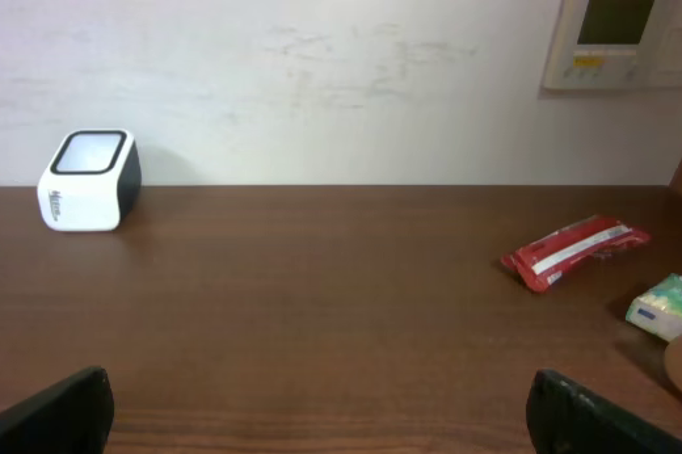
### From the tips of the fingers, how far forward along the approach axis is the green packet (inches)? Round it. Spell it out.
Eight inches.

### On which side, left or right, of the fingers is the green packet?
Right.

